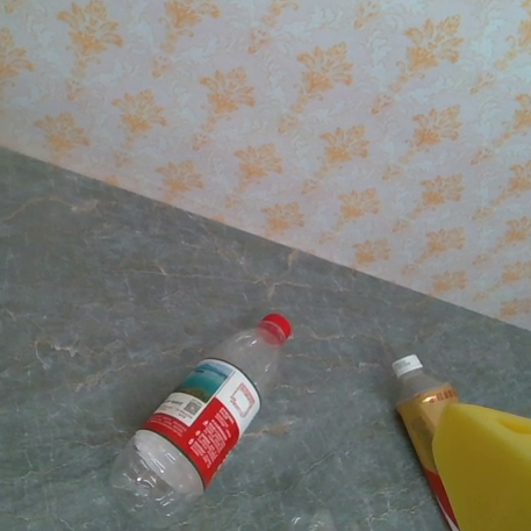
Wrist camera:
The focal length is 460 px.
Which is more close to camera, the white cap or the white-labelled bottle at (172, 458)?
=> white-labelled bottle
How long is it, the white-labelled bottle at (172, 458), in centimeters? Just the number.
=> 22.7
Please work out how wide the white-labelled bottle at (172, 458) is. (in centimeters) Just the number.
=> 6.5
